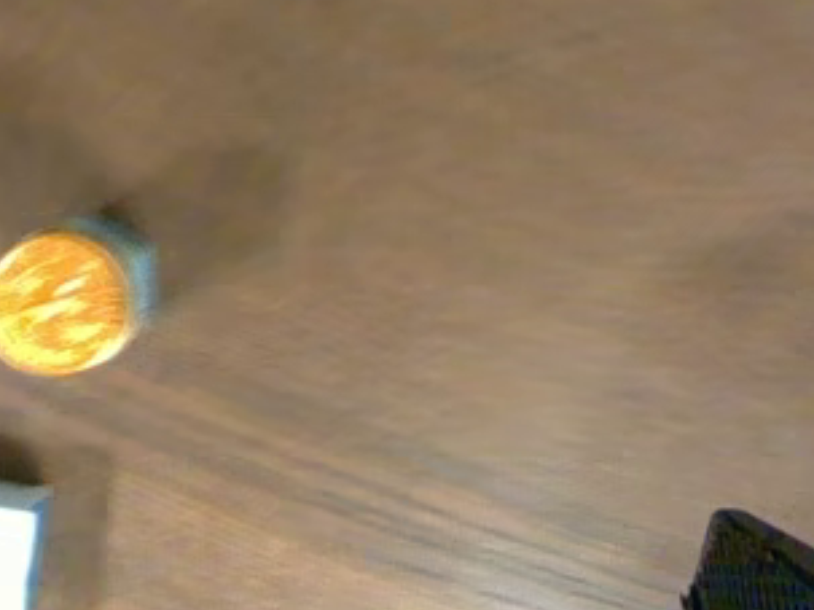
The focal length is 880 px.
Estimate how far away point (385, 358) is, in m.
0.289
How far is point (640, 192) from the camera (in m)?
0.287
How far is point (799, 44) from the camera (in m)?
0.285
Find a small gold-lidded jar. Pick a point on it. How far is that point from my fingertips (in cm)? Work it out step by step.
Where the fingertips would meet: at (272, 563), depth ≈ 9.5 cm
Small gold-lidded jar: at (68, 291), depth ≈ 23.4 cm
Ahead = object depth − fingertip depth = 23.4 − 9.5 = 13.9 cm
Right of the fingertips ≈ -5.6 cm
Down from the fingertips ≈ -2.4 cm
Total distance = √(ahead² + right² + down²) = √(13.9² + (-5.6)² + (-2.4)²) = 15.2 cm
